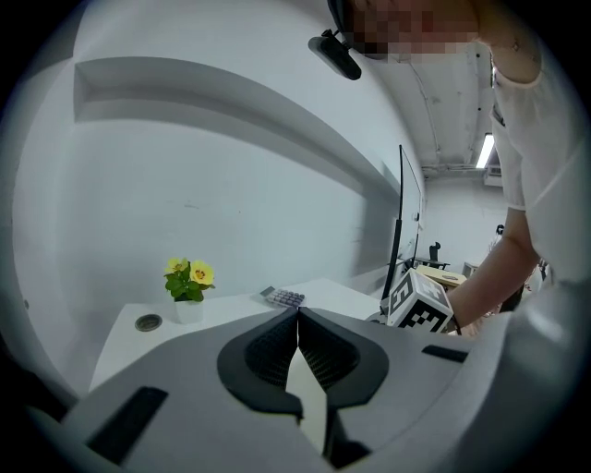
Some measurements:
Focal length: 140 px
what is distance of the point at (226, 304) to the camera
Its depth is about 0.350 meters.
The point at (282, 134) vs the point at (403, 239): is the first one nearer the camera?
yes
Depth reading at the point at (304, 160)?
It's about 0.658 meters away.
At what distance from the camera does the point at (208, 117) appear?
Around 0.369 meters.
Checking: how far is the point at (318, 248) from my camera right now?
Maybe 0.823 meters.
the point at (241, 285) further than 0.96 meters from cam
no
